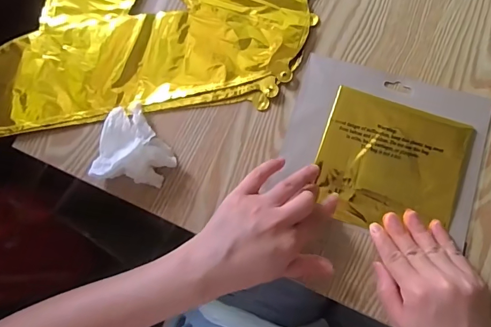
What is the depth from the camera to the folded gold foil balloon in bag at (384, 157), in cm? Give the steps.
Edges: (319, 145), (459, 190)
Actual size across the view ≈ 14.5 cm
Apparent size = √((459 - 319)² + (190 - 145)²) = 147 px
Focal length ≈ 410 px
Distance from the camera = focal length × actual size / apparent size = 410 × 14.5 / 147 = 40.4 cm
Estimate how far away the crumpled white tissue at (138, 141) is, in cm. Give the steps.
Edges: (91, 164), (177, 163)
Actual size across the view ≈ 8.5 cm
Apparent size = √((177 - 91)² + (164 - 163)²) = 86 px
Distance from the camera = focal length × actual size / apparent size = 410 × 8.5 / 86 = 40.5 cm
